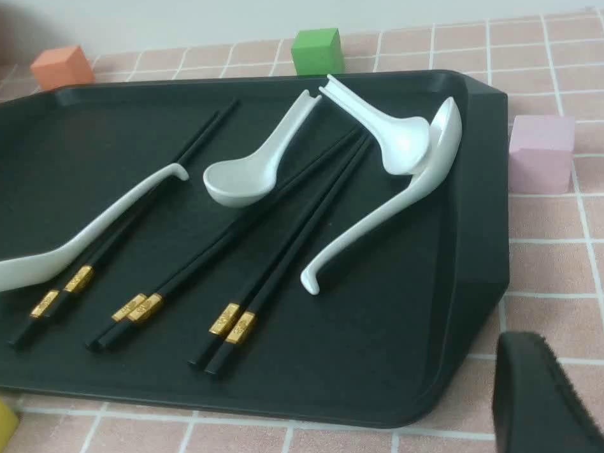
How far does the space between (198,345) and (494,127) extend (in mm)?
231

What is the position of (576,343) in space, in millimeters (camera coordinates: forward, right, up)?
(276, 136, -58)

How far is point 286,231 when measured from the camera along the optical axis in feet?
1.243

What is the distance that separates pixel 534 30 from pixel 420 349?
374 mm

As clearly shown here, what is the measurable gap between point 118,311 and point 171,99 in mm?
254

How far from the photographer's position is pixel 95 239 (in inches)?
15.96

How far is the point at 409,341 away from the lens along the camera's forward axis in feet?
0.968

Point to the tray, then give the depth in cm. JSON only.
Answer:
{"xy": [379, 353], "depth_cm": 29.3}

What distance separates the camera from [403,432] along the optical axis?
0.855 feet

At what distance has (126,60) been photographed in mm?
634

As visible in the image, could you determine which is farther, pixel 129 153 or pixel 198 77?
pixel 198 77

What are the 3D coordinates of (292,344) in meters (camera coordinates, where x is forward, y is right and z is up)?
(0.309, -0.005, -0.063)

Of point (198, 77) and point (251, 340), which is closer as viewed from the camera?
point (251, 340)

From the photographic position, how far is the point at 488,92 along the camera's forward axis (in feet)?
1.340

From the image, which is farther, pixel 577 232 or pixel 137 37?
pixel 137 37

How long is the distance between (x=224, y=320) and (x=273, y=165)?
13.8 centimetres

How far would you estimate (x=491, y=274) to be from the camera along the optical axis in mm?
280

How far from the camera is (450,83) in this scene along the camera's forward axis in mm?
454
